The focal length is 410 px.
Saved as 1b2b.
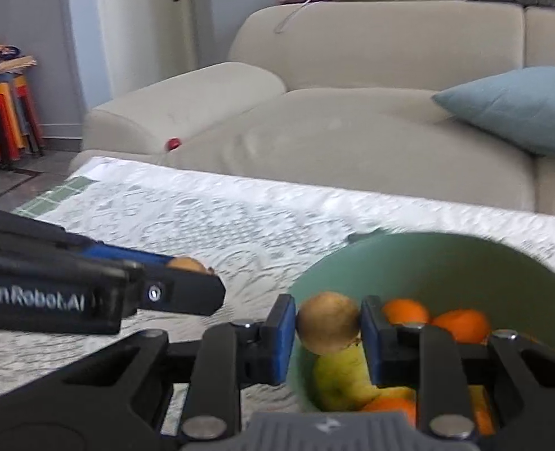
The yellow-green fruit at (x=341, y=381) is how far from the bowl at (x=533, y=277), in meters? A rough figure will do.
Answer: about 0.15 m
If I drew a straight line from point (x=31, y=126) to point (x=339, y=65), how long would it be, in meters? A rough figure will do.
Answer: about 2.23 m
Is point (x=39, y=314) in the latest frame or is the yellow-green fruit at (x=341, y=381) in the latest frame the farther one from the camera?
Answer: the yellow-green fruit at (x=341, y=381) in the latest frame
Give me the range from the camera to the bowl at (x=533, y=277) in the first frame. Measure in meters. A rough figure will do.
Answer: about 0.26 m
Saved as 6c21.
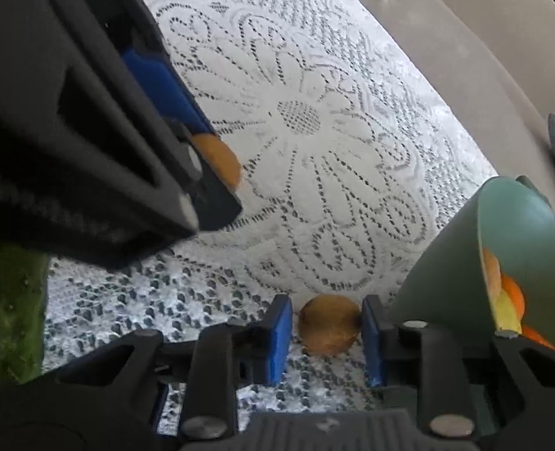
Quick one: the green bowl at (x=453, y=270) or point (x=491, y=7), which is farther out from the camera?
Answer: point (x=491, y=7)
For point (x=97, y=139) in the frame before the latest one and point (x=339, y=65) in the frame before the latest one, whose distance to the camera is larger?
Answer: point (x=339, y=65) in the frame before the latest one
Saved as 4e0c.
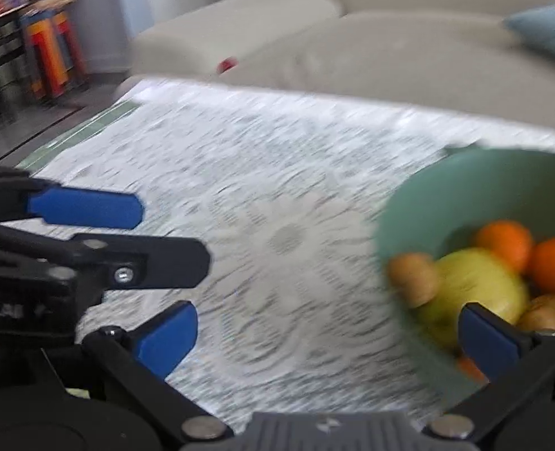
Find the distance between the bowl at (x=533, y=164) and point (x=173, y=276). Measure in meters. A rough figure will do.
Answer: about 0.24 m
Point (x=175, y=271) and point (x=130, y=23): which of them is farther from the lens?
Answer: point (x=130, y=23)
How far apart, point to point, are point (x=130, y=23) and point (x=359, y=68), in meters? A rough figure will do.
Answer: about 2.01 m
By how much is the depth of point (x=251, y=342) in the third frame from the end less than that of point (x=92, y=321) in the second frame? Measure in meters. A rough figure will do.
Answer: 0.03 m
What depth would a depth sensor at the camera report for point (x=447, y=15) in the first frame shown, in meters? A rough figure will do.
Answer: about 1.05 m
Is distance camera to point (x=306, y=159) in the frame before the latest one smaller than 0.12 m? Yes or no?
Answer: no
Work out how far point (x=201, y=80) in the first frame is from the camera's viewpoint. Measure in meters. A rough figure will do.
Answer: about 1.15 m
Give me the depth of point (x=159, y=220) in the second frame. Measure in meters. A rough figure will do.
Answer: about 0.06 m
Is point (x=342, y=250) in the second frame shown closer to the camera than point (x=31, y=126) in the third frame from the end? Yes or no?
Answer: yes
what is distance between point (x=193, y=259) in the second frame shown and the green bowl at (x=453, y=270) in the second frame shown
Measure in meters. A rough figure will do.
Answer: about 0.10 m
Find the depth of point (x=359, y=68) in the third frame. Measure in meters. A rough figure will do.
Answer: about 0.65 m
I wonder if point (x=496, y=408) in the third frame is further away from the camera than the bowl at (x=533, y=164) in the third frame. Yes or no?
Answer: no
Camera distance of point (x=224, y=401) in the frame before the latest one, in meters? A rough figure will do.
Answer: about 0.07 m
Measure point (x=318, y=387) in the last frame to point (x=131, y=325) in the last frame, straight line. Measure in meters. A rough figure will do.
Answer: about 0.15 m
